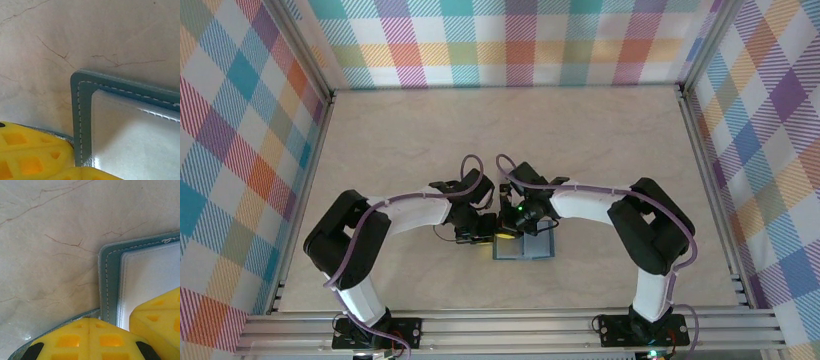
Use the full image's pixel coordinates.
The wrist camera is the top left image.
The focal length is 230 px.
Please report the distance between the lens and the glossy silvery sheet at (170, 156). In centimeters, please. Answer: 7.9cm or so.
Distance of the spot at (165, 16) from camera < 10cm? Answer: yes
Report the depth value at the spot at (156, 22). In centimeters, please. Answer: Maybe 6.9cm.
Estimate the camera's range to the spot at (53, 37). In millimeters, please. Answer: Estimated at 95mm.
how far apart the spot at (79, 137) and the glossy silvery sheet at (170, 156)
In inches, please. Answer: ~1.6in
